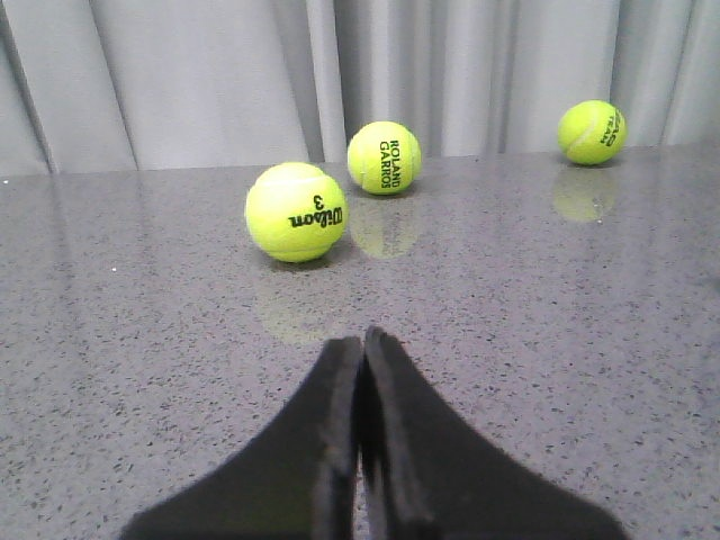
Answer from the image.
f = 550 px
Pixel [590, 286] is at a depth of 333 millimeters.
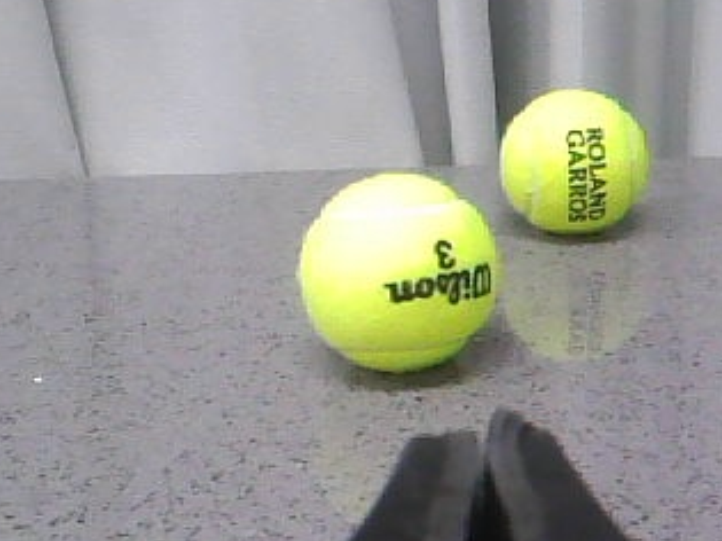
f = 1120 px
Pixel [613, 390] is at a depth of 364 millimeters.
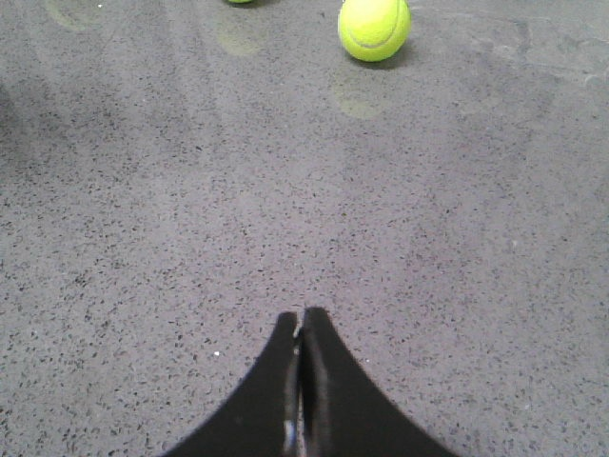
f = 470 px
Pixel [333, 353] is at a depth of 91 millimeters.
